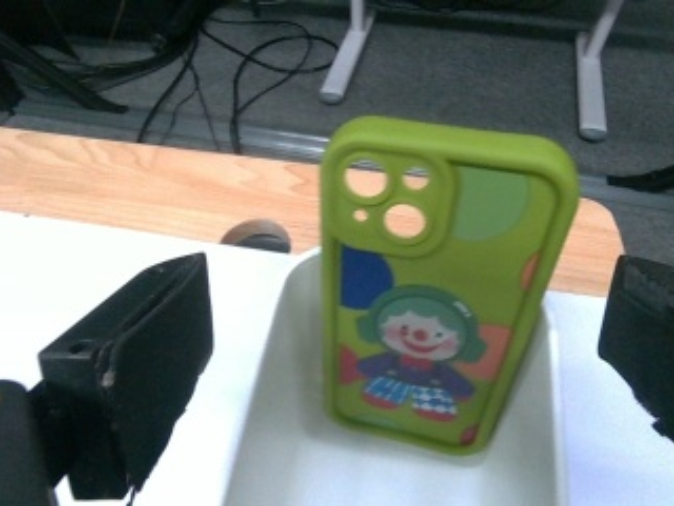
**will need to grip the lime-green phone case, how wide is it
In cm, please. Just the number.**
7.4

